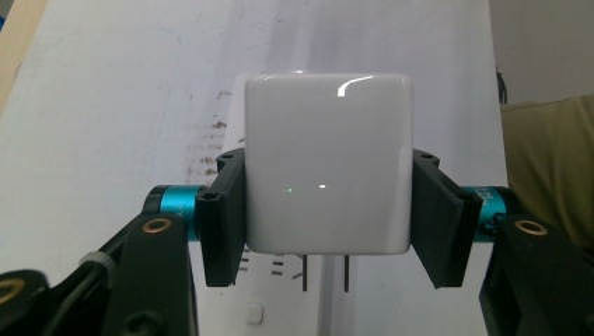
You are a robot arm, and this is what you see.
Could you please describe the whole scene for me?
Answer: A glossy white object with rounded corners is held between two black gripper jaws that have teal parts beside them. Behind it is a pale surface with some dark marks on it. Khaki fabric can be seen at the right edge.
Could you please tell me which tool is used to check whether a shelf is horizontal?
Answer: A spirit level
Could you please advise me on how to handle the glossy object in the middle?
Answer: Grip it evenly and gently on both sides.
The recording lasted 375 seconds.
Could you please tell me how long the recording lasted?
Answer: 375 seconds
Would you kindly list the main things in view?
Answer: A glossy white object, two black gripper jaws, a pale surface and some khaki fabric.
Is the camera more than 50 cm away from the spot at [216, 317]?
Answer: Nope.
